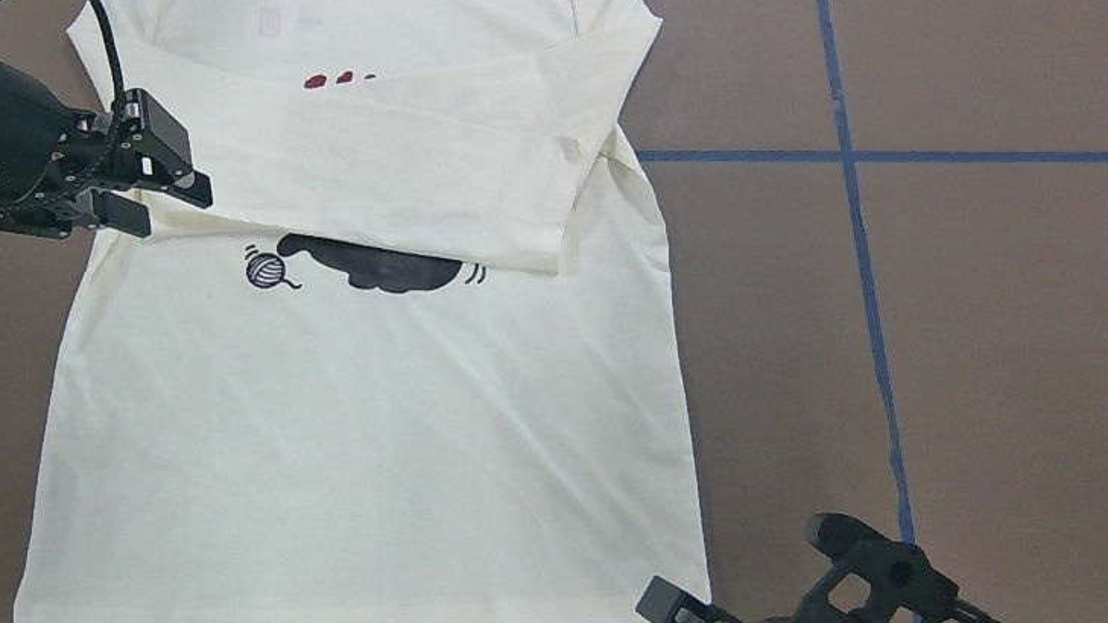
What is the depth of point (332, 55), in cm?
93.3
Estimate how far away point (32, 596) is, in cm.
76.2
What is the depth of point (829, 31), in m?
0.944
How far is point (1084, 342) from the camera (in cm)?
85.1
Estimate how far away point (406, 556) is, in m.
0.779
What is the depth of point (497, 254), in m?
0.859
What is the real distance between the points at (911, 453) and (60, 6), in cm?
80.1
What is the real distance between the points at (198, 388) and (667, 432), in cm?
36.2
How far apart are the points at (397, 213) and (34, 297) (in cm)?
30.0
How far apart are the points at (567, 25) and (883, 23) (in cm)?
28.4
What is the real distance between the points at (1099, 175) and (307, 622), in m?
0.750
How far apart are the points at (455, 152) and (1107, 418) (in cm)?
55.1
